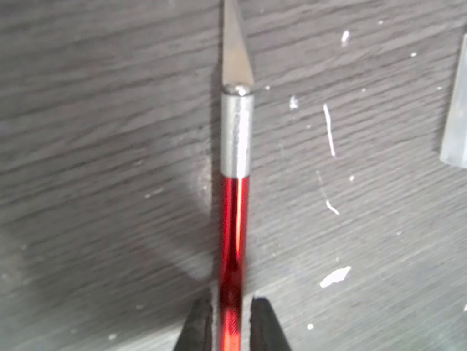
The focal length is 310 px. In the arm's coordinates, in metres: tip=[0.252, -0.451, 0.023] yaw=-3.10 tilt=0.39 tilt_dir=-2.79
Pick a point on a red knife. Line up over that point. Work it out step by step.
Red knife: at (232, 223)
Spot straight below the gripper: (225, 319)
Offset right in the picture ~ 0.001 m
Offset up in the picture ~ 0.034 m
Picture right, in the arm's axes = (cos(yaw), sin(yaw)) = (cos(-3.10), sin(-3.10)) = (-0.999, -0.042)
Picture up, in the arm's axes = (-sin(yaw), cos(yaw)) = (0.042, -0.999)
Move = offset right * picture right + offset up * picture up = 0.001 * (-0.999, -0.042) + 0.034 * (0.042, -0.999) = (0.000, -0.034) m
New position = tip + move = (0.252, -0.451) + (0.000, -0.034) = (0.252, -0.485) m
Length of the move = sqrt(0.000**2 + (-0.034)**2) = 0.034 m
Lined up before moving (within 0.02 m)? 0.034 >= 0.02, so no
